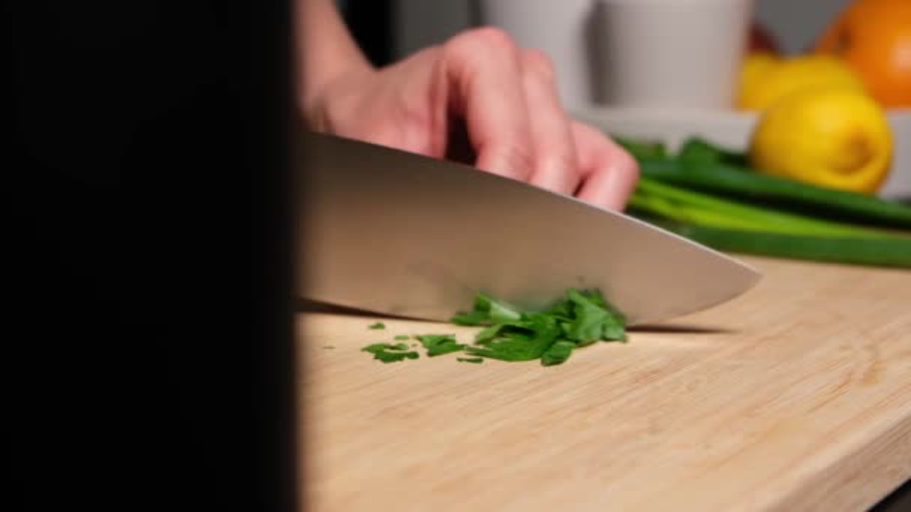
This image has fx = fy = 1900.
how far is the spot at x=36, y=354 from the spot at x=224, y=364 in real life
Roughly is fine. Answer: 3 centimeters
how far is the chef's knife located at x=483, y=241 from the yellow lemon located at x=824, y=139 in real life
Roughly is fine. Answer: 24 centimeters
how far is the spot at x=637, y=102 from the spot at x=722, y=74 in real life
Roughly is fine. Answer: 4 centimeters
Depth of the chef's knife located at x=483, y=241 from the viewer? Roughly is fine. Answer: 56 centimeters
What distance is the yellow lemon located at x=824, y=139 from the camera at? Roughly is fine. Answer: 75 centimeters
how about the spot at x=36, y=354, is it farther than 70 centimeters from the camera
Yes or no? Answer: no
